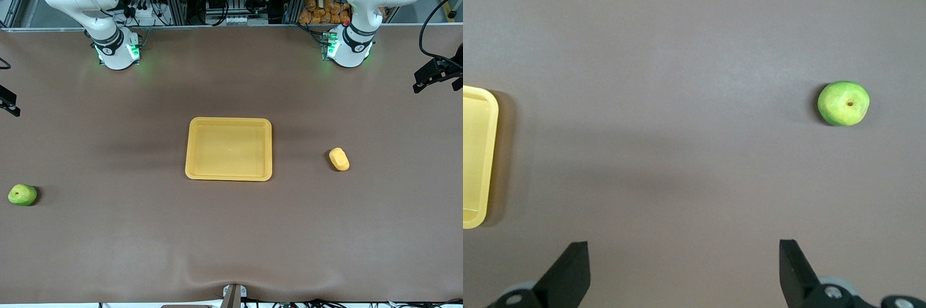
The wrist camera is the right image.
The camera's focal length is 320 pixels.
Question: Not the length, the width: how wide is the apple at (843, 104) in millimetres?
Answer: It's about 86 mm across.

